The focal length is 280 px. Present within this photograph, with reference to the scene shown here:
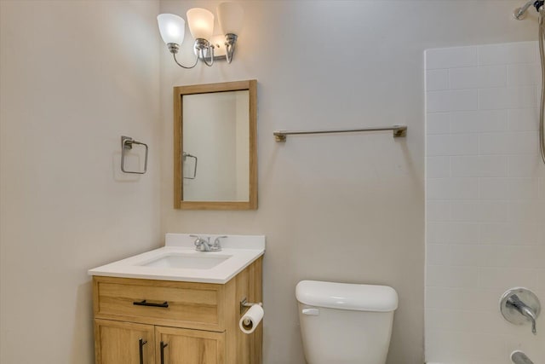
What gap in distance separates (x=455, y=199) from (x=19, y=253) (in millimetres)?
1794

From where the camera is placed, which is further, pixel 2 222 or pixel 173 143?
pixel 173 143

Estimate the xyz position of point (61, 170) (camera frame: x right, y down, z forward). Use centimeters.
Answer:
(-83, -5, 111)

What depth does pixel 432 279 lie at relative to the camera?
1.38 m

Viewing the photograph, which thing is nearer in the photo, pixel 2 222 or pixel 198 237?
pixel 2 222

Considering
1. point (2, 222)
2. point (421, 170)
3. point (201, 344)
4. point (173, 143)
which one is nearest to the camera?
point (2, 222)

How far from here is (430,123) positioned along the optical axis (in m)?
1.39

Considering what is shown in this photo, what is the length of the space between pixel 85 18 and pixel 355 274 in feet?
5.68

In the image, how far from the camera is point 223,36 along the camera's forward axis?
1.59 meters

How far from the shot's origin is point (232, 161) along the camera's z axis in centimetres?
161

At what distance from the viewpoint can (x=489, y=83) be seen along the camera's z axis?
4.40ft

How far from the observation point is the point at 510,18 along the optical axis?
1.34m

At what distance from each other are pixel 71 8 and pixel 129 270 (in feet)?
3.62

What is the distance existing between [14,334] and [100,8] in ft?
4.45

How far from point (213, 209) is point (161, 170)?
42cm

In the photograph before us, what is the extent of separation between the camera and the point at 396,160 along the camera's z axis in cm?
143

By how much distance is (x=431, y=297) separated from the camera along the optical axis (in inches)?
54.4

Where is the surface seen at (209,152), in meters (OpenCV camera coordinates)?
(-0.37, -0.17, 1.65)

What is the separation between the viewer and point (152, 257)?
143 cm

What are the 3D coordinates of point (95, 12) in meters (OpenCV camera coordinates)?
(-0.80, -0.76, 1.27)

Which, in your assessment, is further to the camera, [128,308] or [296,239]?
[296,239]

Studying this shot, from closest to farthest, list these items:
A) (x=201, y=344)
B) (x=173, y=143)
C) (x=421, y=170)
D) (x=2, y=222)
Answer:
(x=2, y=222) → (x=201, y=344) → (x=421, y=170) → (x=173, y=143)

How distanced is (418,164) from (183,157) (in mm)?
1288
